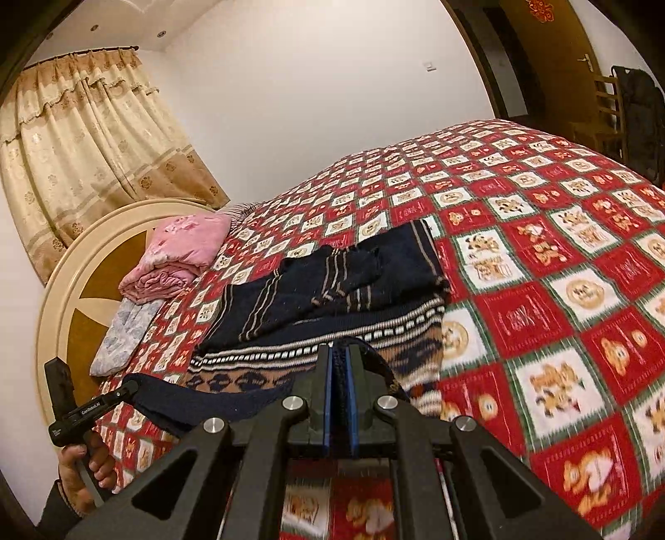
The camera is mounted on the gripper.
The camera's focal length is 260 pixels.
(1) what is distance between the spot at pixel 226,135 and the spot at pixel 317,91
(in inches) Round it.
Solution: 33in
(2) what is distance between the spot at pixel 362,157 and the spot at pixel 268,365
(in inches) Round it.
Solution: 48in
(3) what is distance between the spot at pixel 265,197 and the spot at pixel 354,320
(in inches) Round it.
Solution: 76in
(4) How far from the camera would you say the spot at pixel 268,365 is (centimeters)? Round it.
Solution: 36cm
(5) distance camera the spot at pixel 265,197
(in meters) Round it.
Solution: 2.01m
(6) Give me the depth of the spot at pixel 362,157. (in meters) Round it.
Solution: 1.24m
